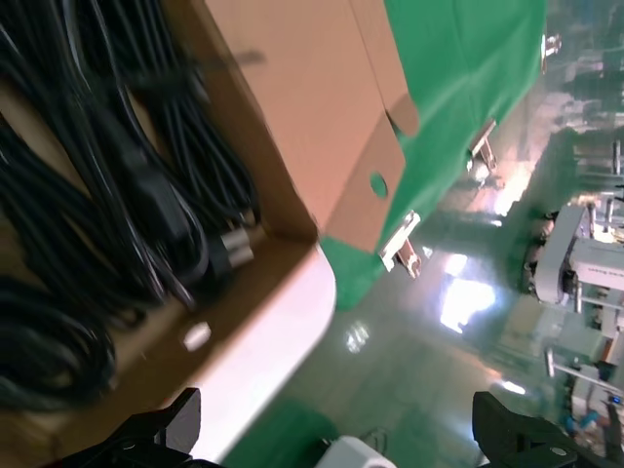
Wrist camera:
The depth at point (x=97, y=170) is 0.149 metres.
Of point (x=451, y=435) and point (x=91, y=349), the more distant from the viewpoint is point (x=451, y=435).
The camera is separated from point (x=341, y=429) by 0.426 metres.
From point (x=451, y=435) to point (x=446, y=163) it is 0.486 metres.
The photo places point (x=273, y=296) at a depth of 0.232 metres.
The estimated distance from point (x=97, y=170) to point (x=25, y=102) is 0.068 metres.
